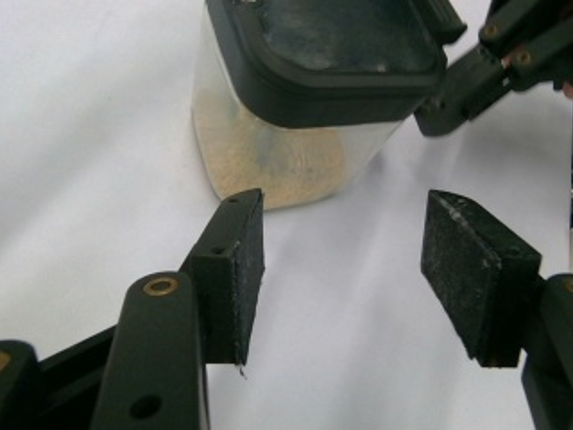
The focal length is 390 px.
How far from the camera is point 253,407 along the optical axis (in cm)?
14.9

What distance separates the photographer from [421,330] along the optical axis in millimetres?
184

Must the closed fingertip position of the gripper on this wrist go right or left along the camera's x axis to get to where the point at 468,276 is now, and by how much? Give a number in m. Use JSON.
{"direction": "right", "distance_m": 0.024}

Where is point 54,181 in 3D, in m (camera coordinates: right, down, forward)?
(-0.096, -0.014, 0.165)

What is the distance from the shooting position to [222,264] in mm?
75

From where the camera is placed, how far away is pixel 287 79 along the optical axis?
115 mm

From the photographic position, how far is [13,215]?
15.5cm

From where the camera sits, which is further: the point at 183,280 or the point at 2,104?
the point at 2,104

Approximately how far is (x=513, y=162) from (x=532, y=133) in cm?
4.1

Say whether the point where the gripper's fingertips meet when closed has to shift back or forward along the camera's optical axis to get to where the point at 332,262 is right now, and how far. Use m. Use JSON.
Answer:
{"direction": "forward", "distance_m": 0.075}

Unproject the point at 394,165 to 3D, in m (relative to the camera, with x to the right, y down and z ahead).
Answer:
(0.064, -0.029, 0.225)

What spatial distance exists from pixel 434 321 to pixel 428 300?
0.035 ft

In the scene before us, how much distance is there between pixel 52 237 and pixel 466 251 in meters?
0.15

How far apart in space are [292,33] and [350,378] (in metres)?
0.14

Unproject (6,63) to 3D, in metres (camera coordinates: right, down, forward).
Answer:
(-0.127, -0.069, 0.182)

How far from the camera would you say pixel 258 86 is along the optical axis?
12.0 centimetres

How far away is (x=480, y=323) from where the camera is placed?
0.08 metres

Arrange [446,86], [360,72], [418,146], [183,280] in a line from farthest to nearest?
[418,146] → [446,86] → [360,72] → [183,280]

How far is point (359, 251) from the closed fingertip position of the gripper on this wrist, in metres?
0.09

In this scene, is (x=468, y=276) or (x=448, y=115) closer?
(x=468, y=276)

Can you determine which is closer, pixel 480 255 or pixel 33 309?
pixel 480 255

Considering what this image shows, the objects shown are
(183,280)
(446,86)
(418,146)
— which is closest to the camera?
(183,280)

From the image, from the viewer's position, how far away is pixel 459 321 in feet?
0.29

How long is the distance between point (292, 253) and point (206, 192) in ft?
0.16

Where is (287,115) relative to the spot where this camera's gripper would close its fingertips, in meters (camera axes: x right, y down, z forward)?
(-0.015, -0.034, 0.015)

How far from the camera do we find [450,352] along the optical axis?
184 mm

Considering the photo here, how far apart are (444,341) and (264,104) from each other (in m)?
0.14
